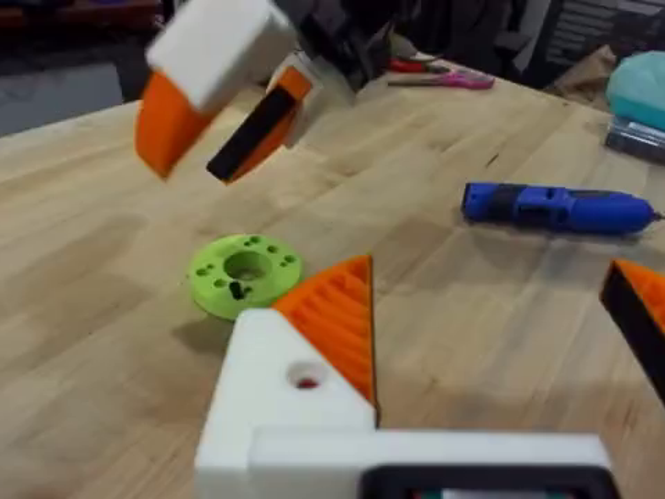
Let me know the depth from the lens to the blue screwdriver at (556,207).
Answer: about 50.3 centimeters
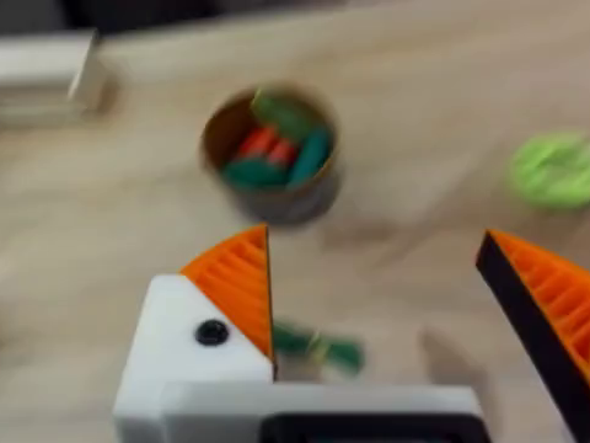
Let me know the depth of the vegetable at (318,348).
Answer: about 43.4 centimeters
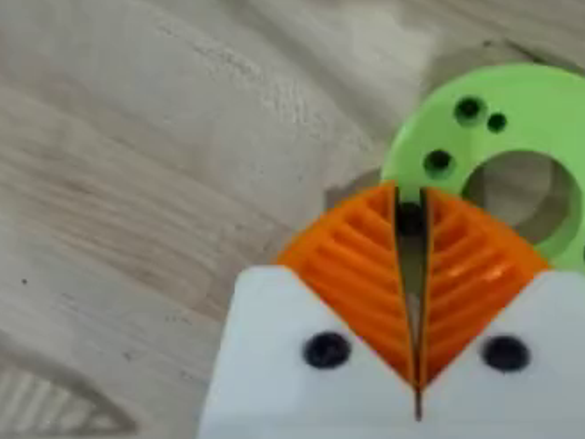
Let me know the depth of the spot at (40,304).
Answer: about 25.9 centimeters
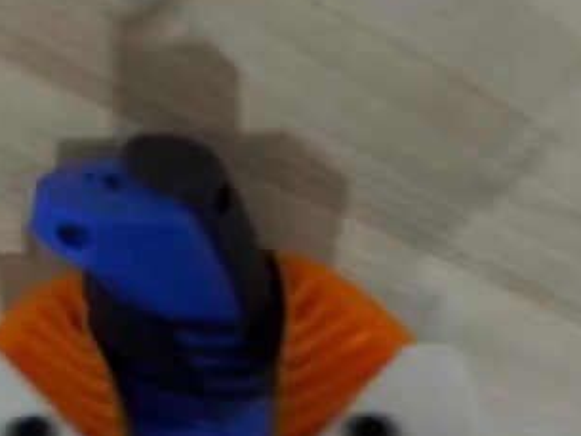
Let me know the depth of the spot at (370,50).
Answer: about 17.2 centimeters
